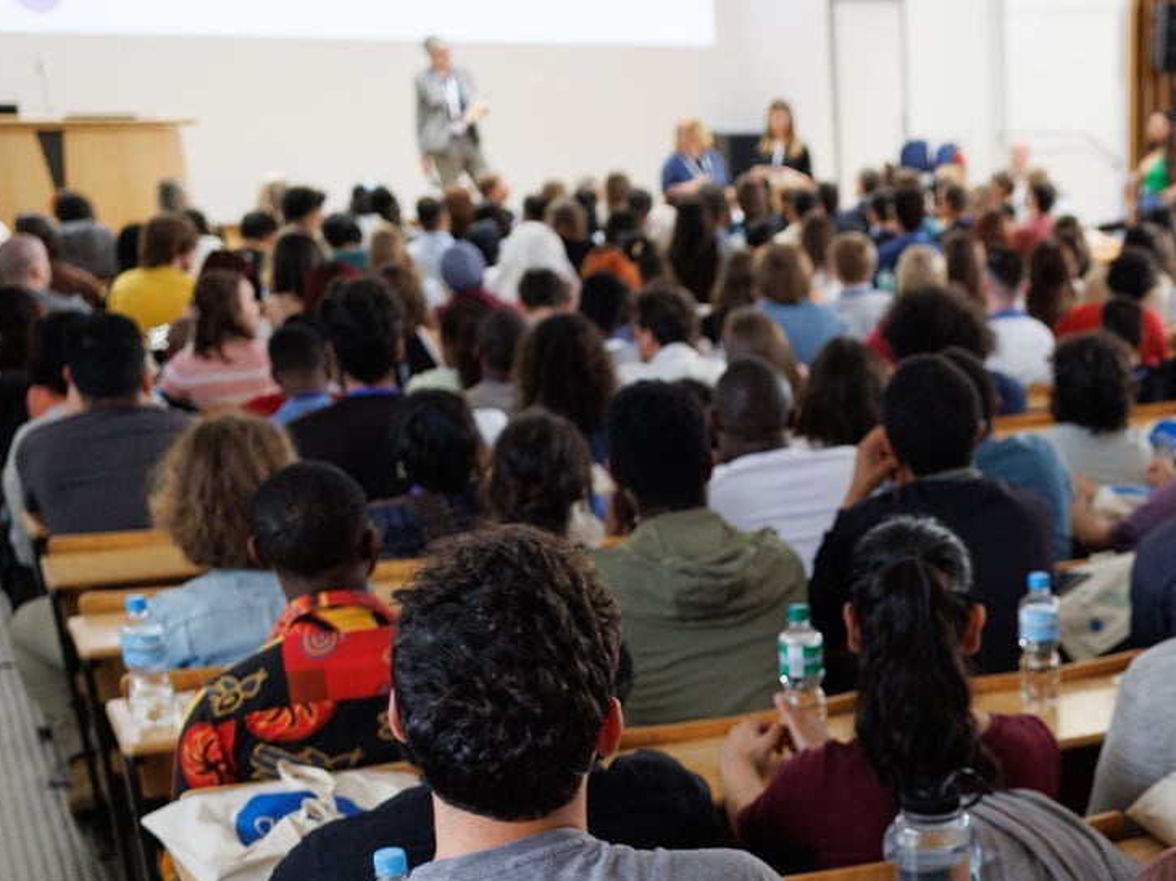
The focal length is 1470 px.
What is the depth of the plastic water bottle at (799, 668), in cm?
291.8
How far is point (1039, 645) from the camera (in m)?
3.020
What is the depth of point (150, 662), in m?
3.027
